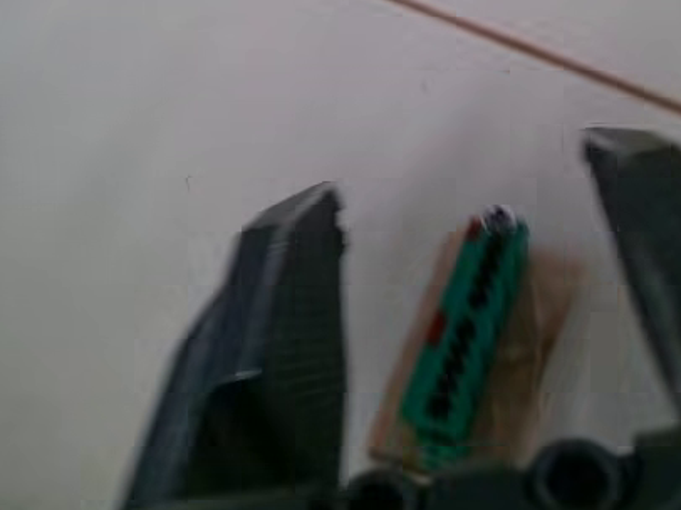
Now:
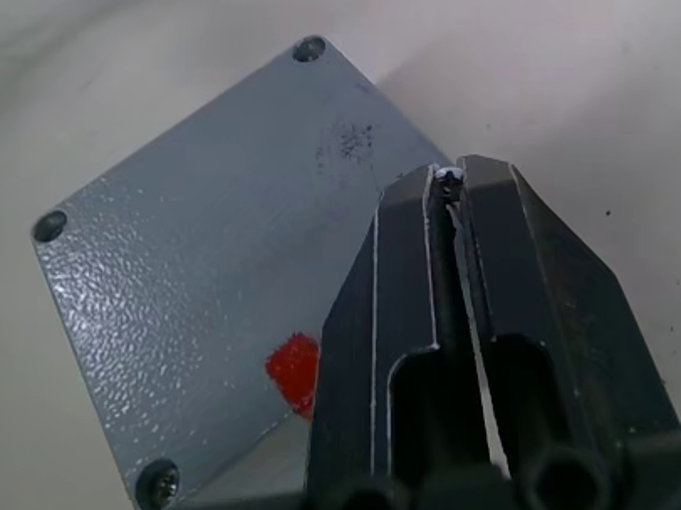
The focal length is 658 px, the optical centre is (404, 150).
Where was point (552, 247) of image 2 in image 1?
on the gripper
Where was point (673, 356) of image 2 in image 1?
out of view
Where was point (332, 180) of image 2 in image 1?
out of view
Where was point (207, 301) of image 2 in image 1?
out of view
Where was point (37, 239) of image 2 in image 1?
out of view
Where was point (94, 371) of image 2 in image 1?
out of view
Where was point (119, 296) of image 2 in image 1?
out of view
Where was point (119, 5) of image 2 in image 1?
out of view
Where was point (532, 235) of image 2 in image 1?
on the gripper
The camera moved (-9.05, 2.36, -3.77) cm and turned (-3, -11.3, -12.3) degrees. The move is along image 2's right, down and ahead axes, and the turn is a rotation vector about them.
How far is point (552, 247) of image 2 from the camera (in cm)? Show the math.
Match in image 1: it moves with the camera, so can't triangulate
Estimated depth ≈ 7.3 cm
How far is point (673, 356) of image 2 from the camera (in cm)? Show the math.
Match in image 1: out of view, so can't triangulate
Estimated depth ≈ 13.8 cm
